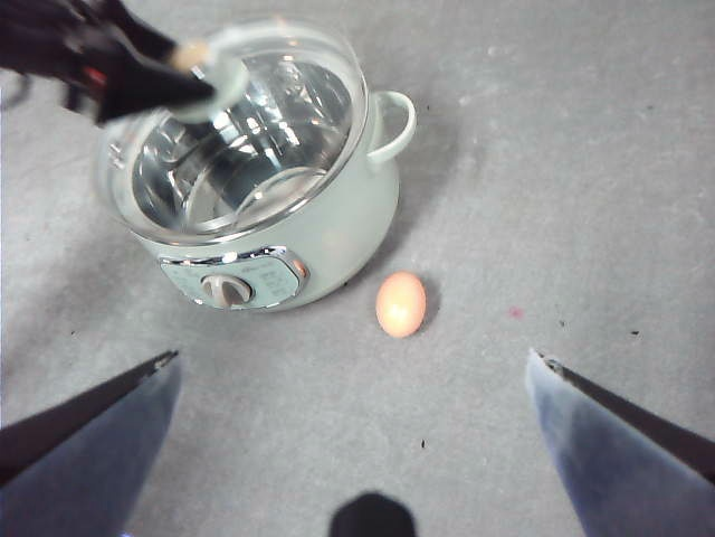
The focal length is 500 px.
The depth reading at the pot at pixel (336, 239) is 0.411 meters.
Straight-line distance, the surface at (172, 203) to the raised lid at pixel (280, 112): 0.137 meters.
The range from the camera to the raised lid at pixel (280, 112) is 0.498 meters.
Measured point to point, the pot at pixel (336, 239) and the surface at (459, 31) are 0.367 meters apart.
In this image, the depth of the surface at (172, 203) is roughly 0.483 meters.
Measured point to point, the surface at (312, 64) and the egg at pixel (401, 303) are 0.228 meters apart.
